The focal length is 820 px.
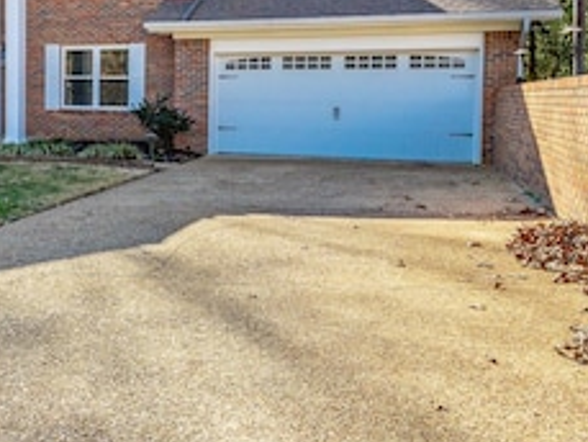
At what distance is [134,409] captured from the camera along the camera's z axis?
3.58 meters

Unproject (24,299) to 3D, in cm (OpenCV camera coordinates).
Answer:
(-173, 52, 515)

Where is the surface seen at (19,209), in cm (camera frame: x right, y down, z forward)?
(-288, -10, 832)

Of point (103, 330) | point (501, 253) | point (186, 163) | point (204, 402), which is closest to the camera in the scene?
point (204, 402)

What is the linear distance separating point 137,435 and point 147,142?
452 inches

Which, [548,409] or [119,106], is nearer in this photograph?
[548,409]

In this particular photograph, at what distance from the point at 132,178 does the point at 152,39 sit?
4540 millimetres

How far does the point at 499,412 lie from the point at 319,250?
324cm

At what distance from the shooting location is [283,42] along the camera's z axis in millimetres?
14497

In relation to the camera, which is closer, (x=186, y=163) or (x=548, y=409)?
(x=548, y=409)

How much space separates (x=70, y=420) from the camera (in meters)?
3.46

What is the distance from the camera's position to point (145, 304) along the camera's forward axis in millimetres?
5138

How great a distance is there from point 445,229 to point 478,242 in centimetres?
63

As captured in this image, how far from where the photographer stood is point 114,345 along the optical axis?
173 inches

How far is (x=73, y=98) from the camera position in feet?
50.1

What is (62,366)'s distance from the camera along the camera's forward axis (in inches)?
160

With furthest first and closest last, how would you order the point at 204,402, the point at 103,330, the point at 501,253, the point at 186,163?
the point at 186,163, the point at 501,253, the point at 103,330, the point at 204,402

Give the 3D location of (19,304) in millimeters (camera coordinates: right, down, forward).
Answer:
(-1729, 542, 5041)

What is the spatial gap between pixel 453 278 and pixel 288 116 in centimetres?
895

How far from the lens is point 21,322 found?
4.70 m

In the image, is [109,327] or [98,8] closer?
[109,327]

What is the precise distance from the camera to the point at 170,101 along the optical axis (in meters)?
14.7

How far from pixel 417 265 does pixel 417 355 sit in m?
2.10
